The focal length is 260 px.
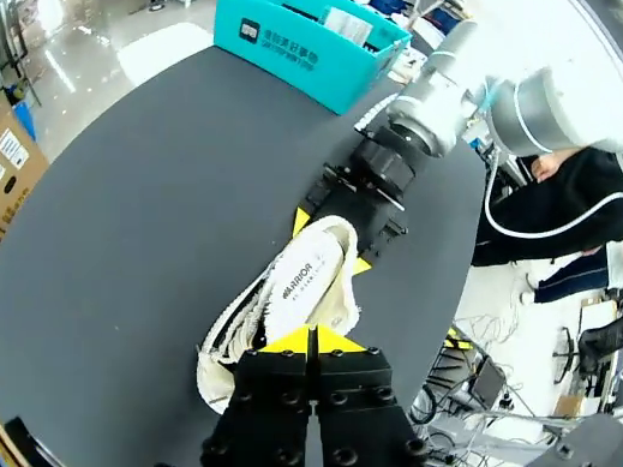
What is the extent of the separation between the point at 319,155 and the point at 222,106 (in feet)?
0.60

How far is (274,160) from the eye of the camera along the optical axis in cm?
35.5

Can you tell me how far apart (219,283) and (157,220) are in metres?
0.12

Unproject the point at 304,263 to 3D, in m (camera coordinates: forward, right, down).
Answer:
(0.294, -0.008, 0.035)

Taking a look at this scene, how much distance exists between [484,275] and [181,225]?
5.823ft

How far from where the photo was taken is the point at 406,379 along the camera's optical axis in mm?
301

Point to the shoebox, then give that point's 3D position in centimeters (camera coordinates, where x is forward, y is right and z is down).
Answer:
[310,41], at (31.9, -0.3, -30.5)

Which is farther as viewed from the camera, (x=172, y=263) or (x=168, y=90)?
(x=168, y=90)

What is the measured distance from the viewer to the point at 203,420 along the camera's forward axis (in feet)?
0.72

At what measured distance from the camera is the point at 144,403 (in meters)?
0.20

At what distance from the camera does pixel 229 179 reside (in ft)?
1.07

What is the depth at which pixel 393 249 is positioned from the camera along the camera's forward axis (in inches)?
14.21

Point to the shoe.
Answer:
(289,306)

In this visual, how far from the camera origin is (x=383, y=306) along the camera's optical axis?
328mm

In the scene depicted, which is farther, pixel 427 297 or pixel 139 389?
pixel 427 297

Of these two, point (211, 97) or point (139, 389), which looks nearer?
point (139, 389)

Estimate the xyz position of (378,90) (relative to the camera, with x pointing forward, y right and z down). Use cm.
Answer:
(49.0, 14.9, -32.0)

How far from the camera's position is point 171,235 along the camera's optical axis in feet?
0.93

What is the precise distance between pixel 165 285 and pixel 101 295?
0.317ft
